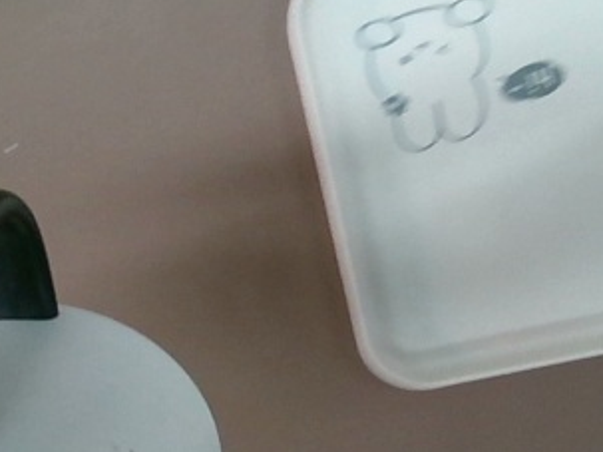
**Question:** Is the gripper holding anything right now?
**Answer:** Nothing that can clearly be seen

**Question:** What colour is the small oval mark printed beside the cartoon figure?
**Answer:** Grey

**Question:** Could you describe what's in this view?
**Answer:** A pale, shallow tray-like object with rounded corners and a pinkish rim lies on a plain brown surface, with a simple line drawing of a cartoon animal on it. At the lower left is part of a rounded whitish object, with a curved black piece next to it at the edge of the picture.

**Question:** how far away is point <480, 419> from the camera in this shot
(Unit: inches) Answer in JSON.
**Answer:** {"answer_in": 16.6}

**Question:** From the point at <62, 417>, how far is point <118, 267>, in inches? Answer in JSON.
**Answer:** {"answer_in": 10.0}

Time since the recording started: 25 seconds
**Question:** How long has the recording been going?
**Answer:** It has been going for 25 seconds.

**Question:** Report the depth value at point <399, 449>. (Unit: inches) Answer in JSON.
**Answer:** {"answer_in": 16.7}

**Question:** Compute the depth of the point at <62, 417> in camera coordinates. (Unit: inches) Answer in JSON.
**Answer:** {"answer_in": 5.7}

